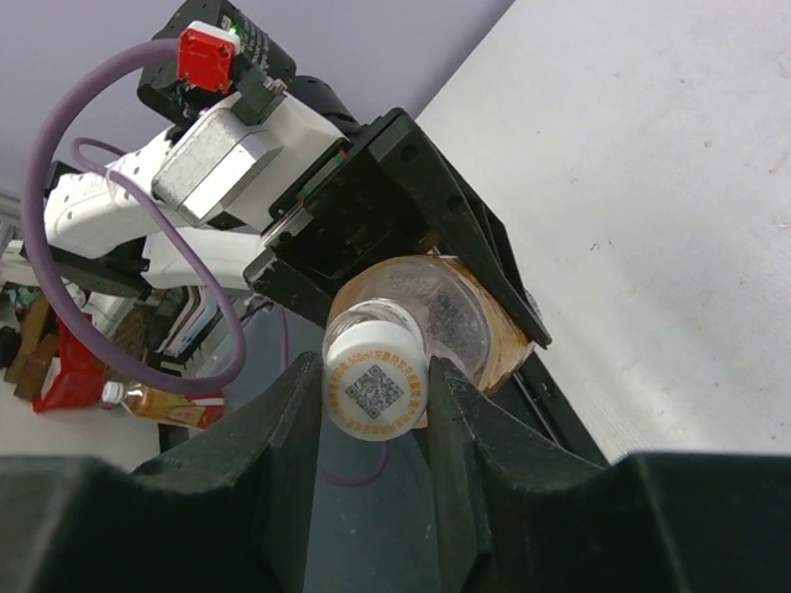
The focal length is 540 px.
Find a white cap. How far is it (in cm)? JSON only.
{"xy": [376, 365], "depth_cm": 13.9}
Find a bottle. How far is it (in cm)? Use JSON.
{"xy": [155, 404], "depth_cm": 82.9}
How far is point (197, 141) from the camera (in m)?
0.193
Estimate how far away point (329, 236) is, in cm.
26.5
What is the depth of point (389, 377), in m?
0.140
